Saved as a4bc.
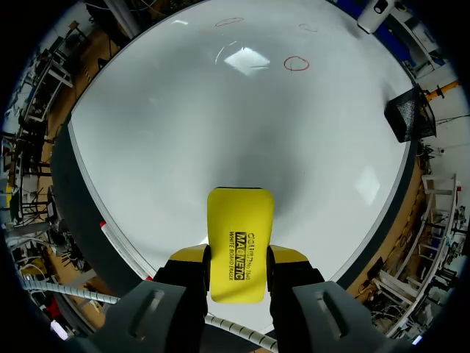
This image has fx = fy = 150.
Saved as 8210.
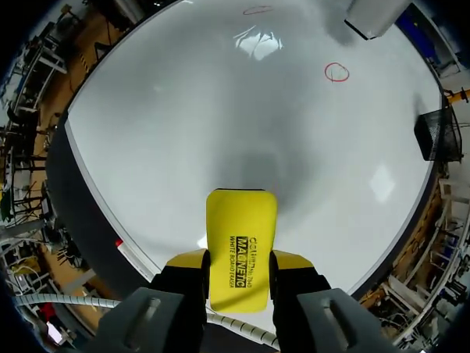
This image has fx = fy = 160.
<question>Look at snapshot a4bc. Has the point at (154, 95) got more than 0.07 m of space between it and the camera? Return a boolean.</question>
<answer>True</answer>
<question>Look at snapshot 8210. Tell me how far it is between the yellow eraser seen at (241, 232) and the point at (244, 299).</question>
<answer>The distance is about 0.061 m.</answer>
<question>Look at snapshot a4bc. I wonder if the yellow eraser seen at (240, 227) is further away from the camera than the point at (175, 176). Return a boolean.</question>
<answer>False</answer>
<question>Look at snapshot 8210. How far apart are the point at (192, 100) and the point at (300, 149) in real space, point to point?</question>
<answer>It's about 0.129 m.</answer>
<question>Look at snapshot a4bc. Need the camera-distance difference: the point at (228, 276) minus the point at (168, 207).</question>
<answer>That's about -0.055 m.</answer>
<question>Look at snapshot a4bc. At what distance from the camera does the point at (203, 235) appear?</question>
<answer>It's roughly 0.163 m from the lens.</answer>
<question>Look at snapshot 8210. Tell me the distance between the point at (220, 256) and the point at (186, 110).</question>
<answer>Somewhere around 0.149 m.</answer>
